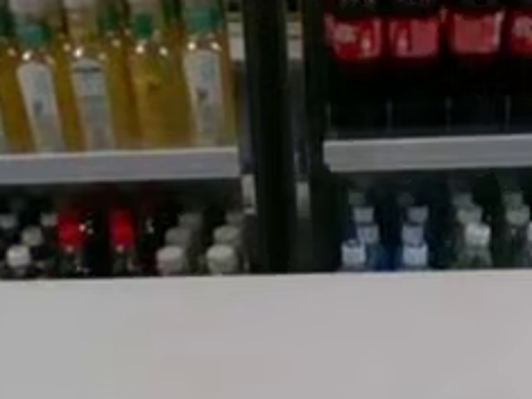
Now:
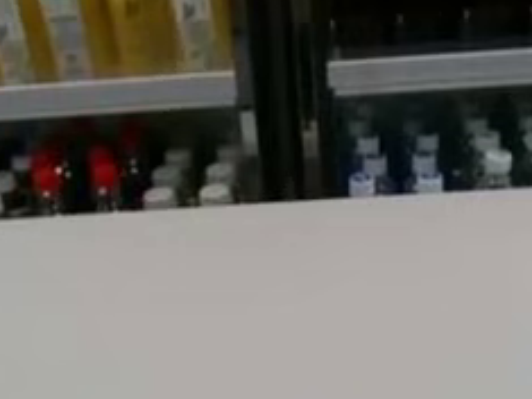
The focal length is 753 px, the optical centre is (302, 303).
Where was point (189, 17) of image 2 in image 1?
[202, 100]
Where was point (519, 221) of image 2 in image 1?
[437, 297]
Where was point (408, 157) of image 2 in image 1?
[399, 227]
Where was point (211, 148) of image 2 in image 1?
[220, 212]
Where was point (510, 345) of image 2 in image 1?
[405, 396]
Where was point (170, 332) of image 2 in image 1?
[149, 376]
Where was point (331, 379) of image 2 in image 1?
out of view
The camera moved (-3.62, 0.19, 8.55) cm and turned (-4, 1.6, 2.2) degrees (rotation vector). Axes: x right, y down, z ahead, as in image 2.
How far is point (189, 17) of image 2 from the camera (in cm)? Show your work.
Same point in image 1: (202, 100)
Lens distortion: small
Corrected for the turn = (202, 100) rotated by (4, -1.6, -2.2) degrees = (169, 46)
Shift in y = 46 - 17 = 29 px
Pixels from centre = 46 - 303 = -257 px
Depth = (focal length * move down - pixels from centre * move ahead) / shift = (753 * 0.19 - (-257) * 8.55) / 29 = (143.07 - (-2197.35)) / 29 = 2340.42 / 29 = 80.7 cm
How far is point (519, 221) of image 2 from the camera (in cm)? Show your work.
Same point in image 1: (437, 297)
Lens distortion: small
Corrected for the turn = (437, 297) rotated by (4, -1.6, -2.2) degrees = (414, 240)
Shift in x = 414 - 519 = -105 px
Pixels from centre = 414 - 302 = 112 px
Depth = (focal length * move right - pixels from centre * move ahead) / shift = (753 * (-3.62) - 112 * 8.55) / (-105) = (-2725.86 - 957.6) / (-105) = -3683.46 / (-105) = 35.1 cm
